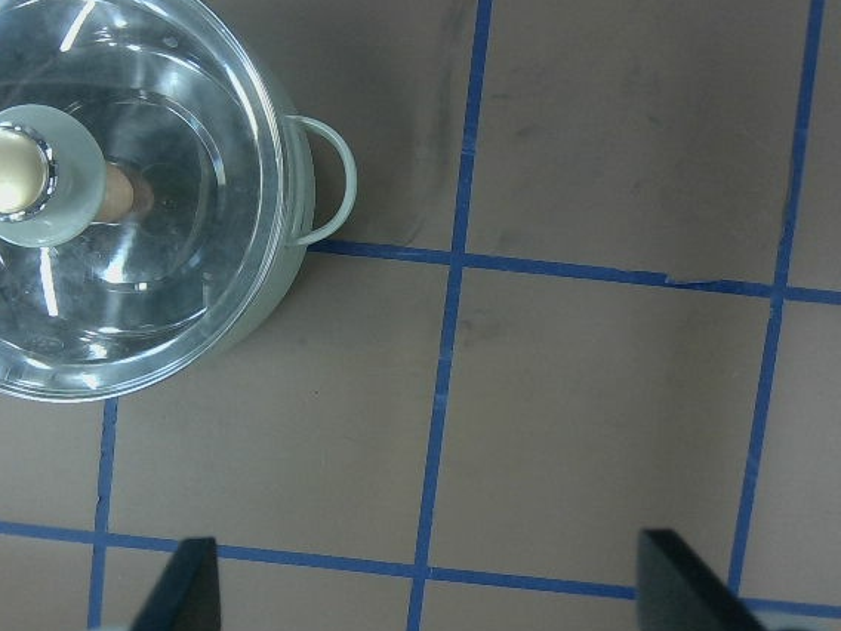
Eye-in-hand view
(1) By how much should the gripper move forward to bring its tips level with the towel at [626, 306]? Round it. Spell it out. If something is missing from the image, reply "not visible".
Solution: not visible
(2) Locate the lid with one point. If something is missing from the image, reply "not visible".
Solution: [176, 145]
